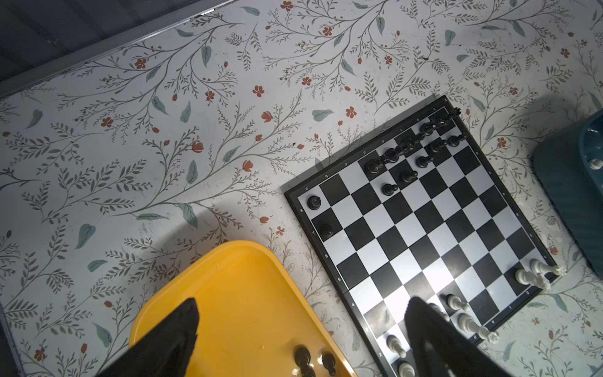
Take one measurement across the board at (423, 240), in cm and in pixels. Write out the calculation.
Physical span ≈ 27.9 cm
Opposite edges: (339, 293), (507, 190)
Span in the image = √((507 − 339)² + (293 − 190)²) = 197 px
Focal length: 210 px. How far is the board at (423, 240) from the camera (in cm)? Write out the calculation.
Distance = focal length × physical span ÷ span in the image = 210 × 27.9 ÷ 197 = 29.7 cm
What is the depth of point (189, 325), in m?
0.087
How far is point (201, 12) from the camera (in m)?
0.330
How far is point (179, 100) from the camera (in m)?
0.306
